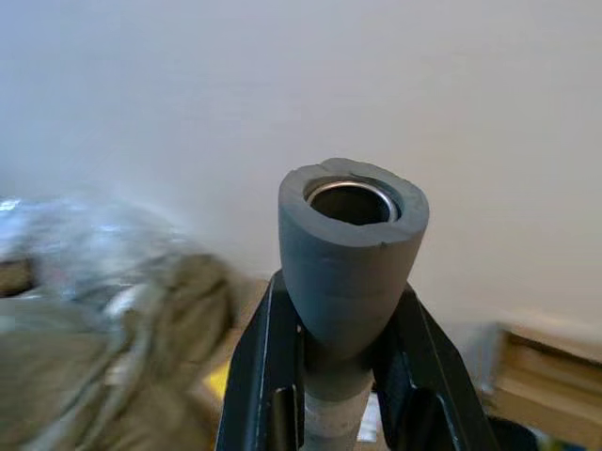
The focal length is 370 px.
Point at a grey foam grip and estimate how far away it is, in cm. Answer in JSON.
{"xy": [345, 272], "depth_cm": 6.1}
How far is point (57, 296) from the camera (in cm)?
80.2
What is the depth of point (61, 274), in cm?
81.5
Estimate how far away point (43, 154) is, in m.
0.880
